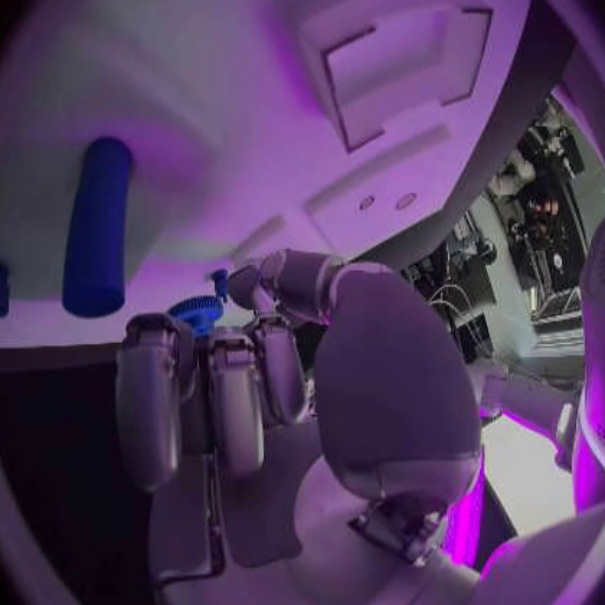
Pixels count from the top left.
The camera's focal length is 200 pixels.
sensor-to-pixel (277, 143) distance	8 cm
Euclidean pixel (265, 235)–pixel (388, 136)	9 cm
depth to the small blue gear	17 cm
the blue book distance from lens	not visible
